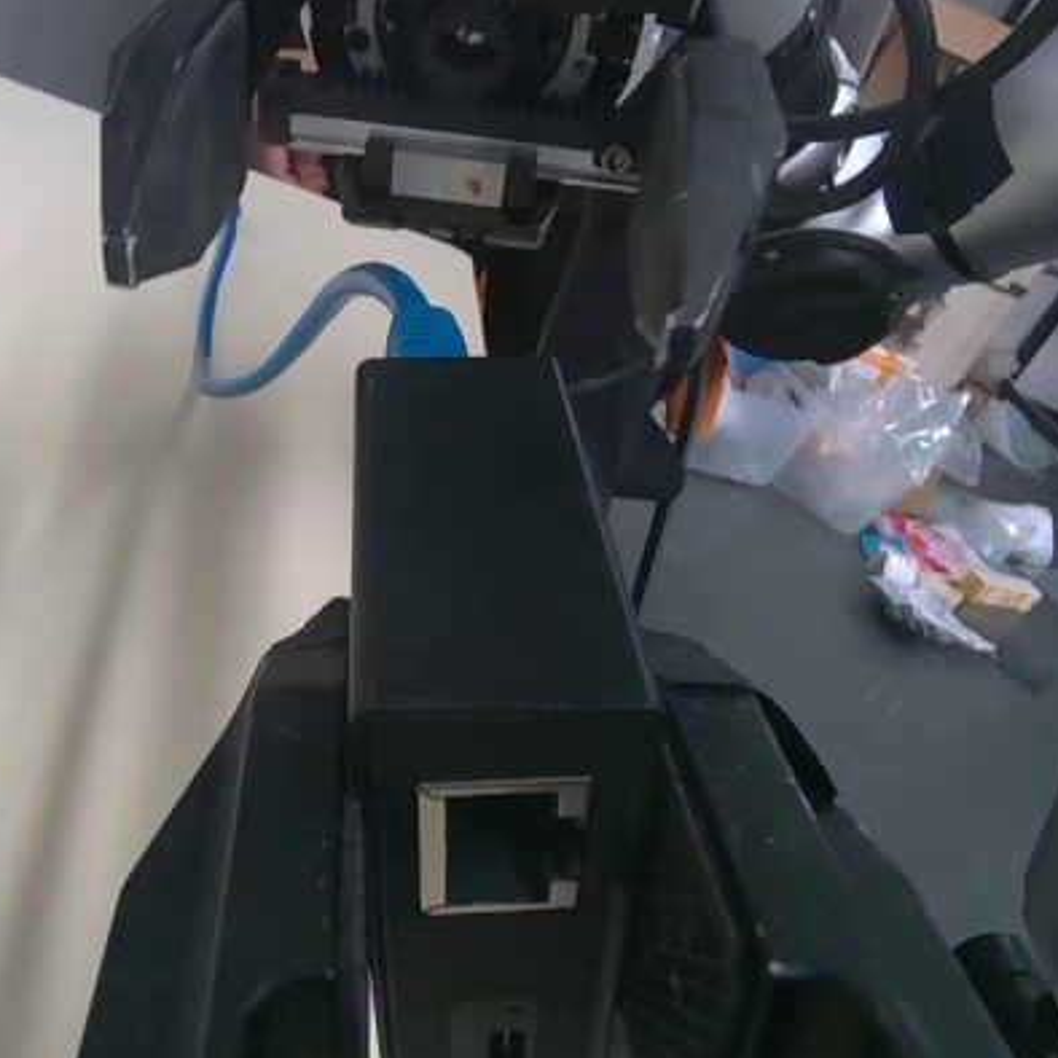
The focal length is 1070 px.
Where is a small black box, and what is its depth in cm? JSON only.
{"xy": [508, 753], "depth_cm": 6.7}
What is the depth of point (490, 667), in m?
0.069
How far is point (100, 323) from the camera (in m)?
0.371
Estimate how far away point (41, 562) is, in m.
0.268
